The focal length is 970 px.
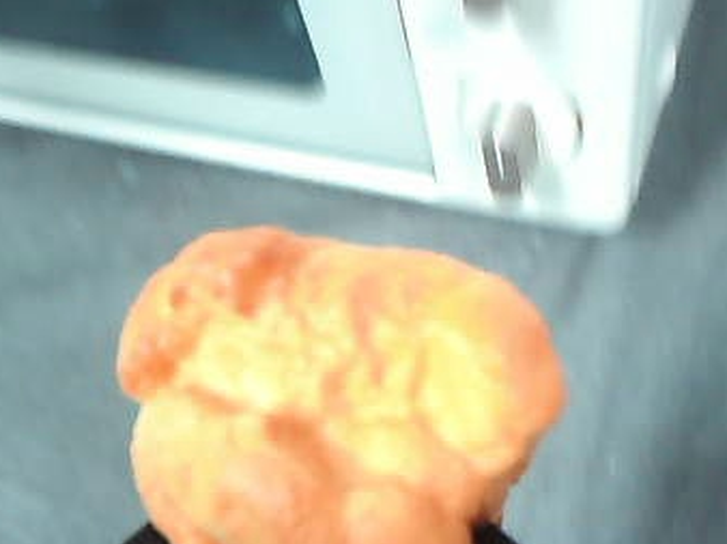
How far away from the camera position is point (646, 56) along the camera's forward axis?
26.9 centimetres

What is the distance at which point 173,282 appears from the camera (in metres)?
0.12

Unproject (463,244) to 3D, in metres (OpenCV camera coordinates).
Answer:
(0.039, -0.011, 0.377)

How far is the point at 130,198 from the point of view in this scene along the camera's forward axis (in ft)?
1.38

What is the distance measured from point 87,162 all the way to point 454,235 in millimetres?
175

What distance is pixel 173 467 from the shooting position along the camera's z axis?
0.343ft

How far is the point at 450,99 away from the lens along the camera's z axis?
0.986 feet

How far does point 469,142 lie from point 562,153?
3.1cm

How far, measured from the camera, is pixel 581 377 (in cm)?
33.9

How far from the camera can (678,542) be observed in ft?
1.00

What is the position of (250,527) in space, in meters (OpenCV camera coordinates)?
(-0.011, 0.026, 0.096)

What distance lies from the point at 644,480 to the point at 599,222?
0.09m

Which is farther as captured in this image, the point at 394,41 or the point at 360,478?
the point at 394,41

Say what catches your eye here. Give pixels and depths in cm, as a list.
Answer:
- bread [340,422]: 10.4 cm

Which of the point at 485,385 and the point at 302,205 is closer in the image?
the point at 485,385

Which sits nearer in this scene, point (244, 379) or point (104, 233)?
point (244, 379)

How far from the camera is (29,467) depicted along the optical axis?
0.36 m

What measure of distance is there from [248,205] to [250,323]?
29.9cm
